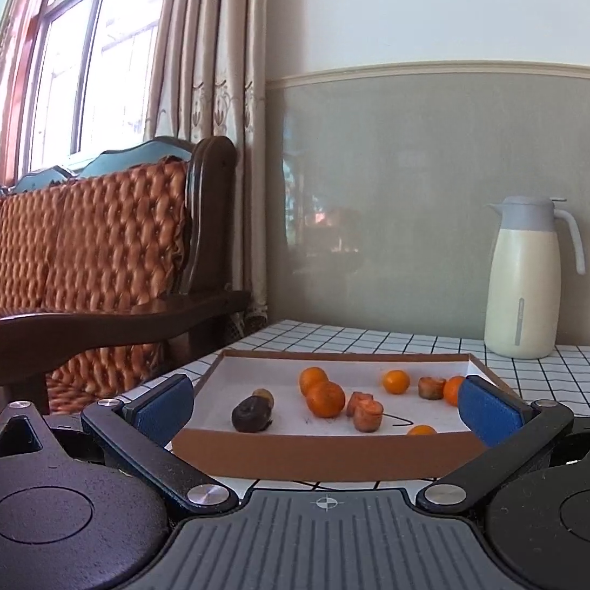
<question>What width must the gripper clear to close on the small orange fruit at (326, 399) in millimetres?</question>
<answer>Approximately 42 mm.</answer>
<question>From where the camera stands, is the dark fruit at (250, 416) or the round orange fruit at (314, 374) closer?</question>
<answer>The dark fruit.</answer>
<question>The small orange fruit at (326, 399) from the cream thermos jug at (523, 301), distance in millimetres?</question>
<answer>Approximately 382 mm.</answer>
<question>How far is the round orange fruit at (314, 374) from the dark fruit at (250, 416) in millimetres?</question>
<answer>Approximately 105 mm.</answer>
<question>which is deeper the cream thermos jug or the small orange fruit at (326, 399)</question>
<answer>The cream thermos jug.</answer>
